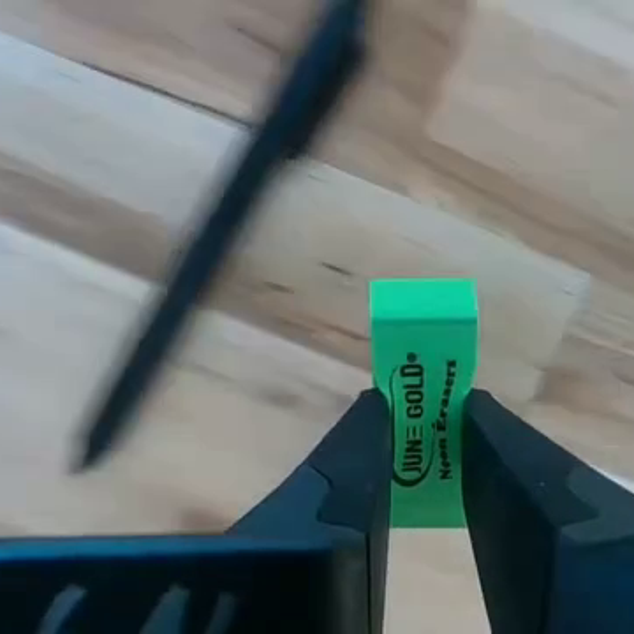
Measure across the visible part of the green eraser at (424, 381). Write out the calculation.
True size ≈ 4.6 cm
Edge pixels: (424, 279), (424, 527)
Size in pixels = 527 - 279 = 248 px
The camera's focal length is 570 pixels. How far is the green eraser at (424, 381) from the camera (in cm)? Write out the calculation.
Depth = focal length * true size / size in pixels = 570 * 4.6 / 248 = 10.6 cm
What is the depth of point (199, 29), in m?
0.127
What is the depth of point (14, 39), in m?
0.131
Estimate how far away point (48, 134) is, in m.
0.136
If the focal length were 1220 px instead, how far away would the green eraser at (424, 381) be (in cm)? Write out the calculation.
Depth = focal length * true size / size in pixels = 1220 * 4.6 / 248 = 22.6 cm
